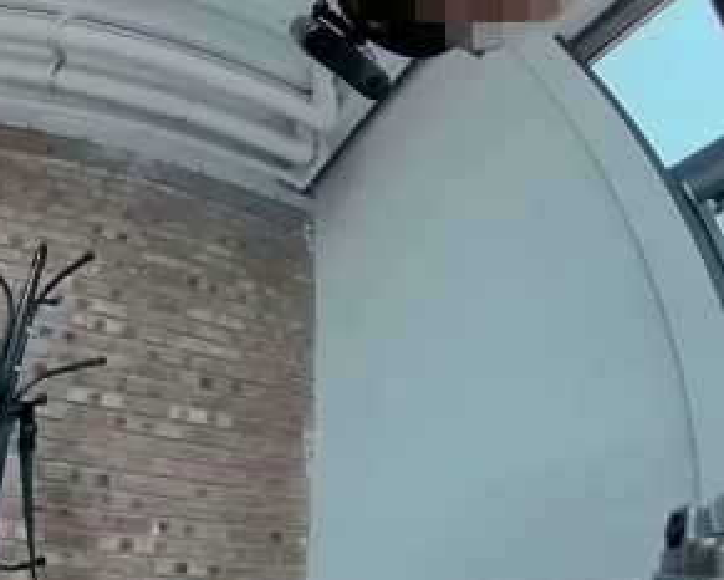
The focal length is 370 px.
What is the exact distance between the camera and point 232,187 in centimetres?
161.2

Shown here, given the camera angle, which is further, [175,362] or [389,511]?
[175,362]

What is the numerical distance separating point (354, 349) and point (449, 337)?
35.8 cm

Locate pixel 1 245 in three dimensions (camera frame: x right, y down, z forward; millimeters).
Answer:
(-1064, -234, 848)

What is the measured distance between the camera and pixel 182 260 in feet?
4.132

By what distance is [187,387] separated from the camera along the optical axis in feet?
3.398

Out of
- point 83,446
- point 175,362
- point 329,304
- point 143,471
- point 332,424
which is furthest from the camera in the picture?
point 329,304

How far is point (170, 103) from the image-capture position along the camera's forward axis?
1.229 metres

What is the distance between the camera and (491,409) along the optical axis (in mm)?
901

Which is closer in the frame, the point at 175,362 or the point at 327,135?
the point at 175,362

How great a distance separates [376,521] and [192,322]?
33.51 inches

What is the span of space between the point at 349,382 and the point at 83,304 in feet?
2.954

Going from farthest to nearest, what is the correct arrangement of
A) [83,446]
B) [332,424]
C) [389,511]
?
1. [332,424]
2. [389,511]
3. [83,446]

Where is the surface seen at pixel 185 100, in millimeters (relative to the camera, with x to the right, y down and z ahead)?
(-555, -707, 1253)

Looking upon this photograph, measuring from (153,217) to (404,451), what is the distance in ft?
3.808

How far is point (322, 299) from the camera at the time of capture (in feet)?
5.123

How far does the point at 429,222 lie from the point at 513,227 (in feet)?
0.972

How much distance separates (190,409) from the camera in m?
1.004

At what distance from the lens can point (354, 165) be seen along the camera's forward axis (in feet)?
5.671

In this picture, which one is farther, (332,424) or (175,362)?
(332,424)

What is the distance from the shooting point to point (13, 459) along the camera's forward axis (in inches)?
23.45

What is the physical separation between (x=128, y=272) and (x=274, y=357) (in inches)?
23.22

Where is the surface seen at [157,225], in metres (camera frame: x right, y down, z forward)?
(-0.705, -0.274, 1.268)
